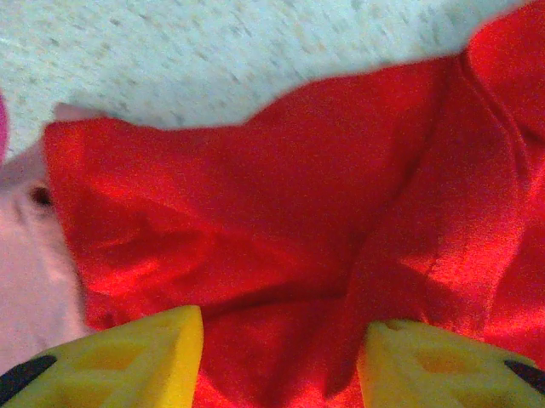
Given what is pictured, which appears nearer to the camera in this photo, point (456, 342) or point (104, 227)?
point (456, 342)

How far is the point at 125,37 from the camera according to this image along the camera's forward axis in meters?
0.17

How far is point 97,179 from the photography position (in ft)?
0.46

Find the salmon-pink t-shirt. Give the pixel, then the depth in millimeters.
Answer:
(30, 280), 171 millimeters

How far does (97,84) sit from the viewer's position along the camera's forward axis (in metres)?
0.18

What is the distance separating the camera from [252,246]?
0.445 feet

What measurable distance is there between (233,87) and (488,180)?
4.22 inches

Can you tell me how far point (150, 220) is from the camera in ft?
0.47

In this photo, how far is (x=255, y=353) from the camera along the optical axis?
12.4 centimetres

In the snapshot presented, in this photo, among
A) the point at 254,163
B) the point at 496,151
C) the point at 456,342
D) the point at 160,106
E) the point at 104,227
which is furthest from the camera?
the point at 160,106

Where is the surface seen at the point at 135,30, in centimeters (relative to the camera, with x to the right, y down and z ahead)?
(-6.9, -8.8, 16.6)

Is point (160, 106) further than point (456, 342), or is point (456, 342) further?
point (160, 106)

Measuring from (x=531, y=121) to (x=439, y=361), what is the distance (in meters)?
0.08

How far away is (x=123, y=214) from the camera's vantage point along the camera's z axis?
142 millimetres

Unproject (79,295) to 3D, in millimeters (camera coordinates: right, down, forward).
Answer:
(-89, 43, 152)

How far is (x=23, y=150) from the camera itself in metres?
0.20

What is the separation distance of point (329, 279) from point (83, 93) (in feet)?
0.54

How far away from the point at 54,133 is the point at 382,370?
0.496 ft
